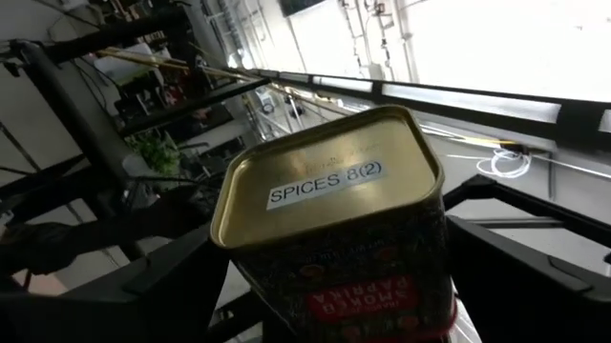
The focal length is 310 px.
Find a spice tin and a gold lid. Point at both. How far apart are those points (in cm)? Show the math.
Spice tin: pixel (329, 220), depth ~ 8.4 cm
Gold lid: pixel (350, 170), depth ~ 9.5 cm
Difference across the image ~ 1.6 cm
Depth difference = 9.5 - 8.4 = 1.1 cm
Total distance = sqrt(difference across the image**2 + depth difference**2) = sqrt(1.6**2 + 1.1**2) = 1.9 cm
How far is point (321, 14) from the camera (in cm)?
333.9
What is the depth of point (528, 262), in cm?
7.0
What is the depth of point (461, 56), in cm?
241.1
